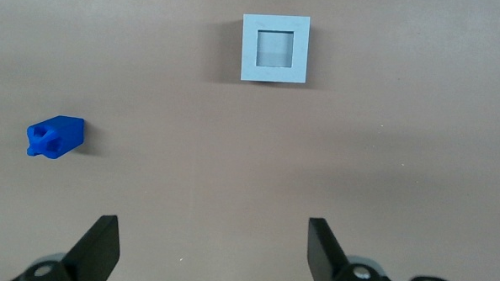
[INFO] the cube from gripper fingertips (millimeters): 338
[INFO] gripper lateral delta to the block (millimeters; use signs: + is right): -265
[INFO] approach-axis distance from the gripper tips to the block (millimeters): 319
